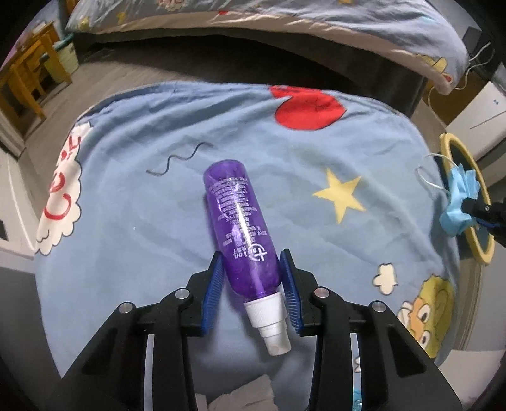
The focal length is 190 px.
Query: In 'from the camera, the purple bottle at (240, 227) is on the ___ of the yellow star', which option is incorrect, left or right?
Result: Right.
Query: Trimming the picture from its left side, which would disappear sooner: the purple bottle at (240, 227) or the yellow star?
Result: The purple bottle.
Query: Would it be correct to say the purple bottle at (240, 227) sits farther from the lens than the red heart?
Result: No.
